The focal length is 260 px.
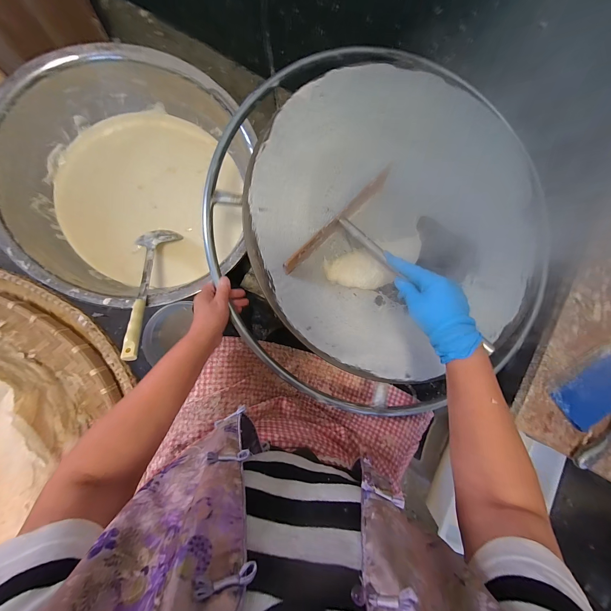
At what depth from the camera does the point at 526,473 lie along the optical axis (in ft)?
0.98

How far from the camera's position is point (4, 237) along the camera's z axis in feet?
1.67

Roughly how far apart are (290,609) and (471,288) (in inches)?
20.24

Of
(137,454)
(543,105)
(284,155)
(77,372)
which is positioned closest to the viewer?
(137,454)

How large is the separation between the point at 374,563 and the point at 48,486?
13.00 inches

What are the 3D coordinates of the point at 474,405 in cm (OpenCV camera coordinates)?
(20.4, 12.1, 31.6)

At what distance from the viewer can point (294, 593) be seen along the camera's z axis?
18.1cm

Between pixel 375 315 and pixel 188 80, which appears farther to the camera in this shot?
pixel 188 80

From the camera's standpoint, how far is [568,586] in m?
0.21

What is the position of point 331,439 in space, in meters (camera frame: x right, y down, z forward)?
(0.048, 0.247, 0.483)

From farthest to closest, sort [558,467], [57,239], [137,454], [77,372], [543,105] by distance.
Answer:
1. [543,105]
2. [558,467]
3. [57,239]
4. [77,372]
5. [137,454]

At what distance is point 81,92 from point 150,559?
85.7 centimetres

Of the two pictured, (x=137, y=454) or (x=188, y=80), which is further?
(x=188, y=80)

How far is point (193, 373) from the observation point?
0.38 meters

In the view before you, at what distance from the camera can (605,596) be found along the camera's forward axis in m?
1.21

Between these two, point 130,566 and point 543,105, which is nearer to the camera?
point 130,566

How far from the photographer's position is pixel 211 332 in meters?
0.40

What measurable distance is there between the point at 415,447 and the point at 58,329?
74.7cm

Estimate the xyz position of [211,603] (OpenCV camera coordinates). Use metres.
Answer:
(-0.059, 0.186, 0.164)

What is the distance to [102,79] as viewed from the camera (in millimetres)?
568

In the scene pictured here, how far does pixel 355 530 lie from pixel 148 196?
812mm

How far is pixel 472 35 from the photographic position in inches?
26.69

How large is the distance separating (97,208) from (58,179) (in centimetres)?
10.0
